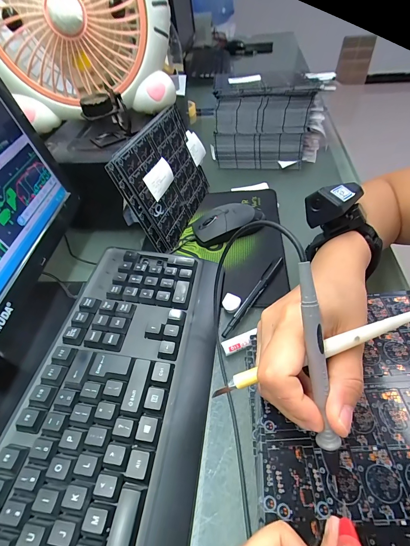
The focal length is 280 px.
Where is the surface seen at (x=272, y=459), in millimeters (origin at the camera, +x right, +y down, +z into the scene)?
(46, 128, 190)

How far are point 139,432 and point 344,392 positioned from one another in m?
0.162

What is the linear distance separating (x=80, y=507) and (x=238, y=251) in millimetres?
320

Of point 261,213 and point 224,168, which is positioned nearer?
point 261,213

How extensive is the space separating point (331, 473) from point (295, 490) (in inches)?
1.04

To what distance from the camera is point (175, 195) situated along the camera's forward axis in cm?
43.0

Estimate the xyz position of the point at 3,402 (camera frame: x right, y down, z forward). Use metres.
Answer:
(-0.205, 0.132, 0.281)

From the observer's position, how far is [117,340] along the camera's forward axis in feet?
0.917

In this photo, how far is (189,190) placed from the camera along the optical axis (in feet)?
1.533

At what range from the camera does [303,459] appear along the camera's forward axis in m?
0.187

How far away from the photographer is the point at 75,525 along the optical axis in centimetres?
19.0

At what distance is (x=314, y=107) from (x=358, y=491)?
0.571 metres

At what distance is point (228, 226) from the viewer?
15.73 inches

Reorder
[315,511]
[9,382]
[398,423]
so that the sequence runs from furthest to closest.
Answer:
1. [9,382]
2. [398,423]
3. [315,511]

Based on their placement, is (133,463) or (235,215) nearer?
(133,463)

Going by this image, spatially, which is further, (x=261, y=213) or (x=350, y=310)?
(x=261, y=213)

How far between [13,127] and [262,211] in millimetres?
338

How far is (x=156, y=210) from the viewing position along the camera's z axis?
0.387 metres

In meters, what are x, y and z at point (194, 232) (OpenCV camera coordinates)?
(-0.015, -0.062, 0.416)

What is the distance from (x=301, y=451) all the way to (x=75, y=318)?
0.786 feet

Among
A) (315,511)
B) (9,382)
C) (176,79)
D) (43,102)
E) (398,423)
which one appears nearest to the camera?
(315,511)

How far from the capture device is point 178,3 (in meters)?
1.012

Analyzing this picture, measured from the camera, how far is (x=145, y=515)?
0.666 ft
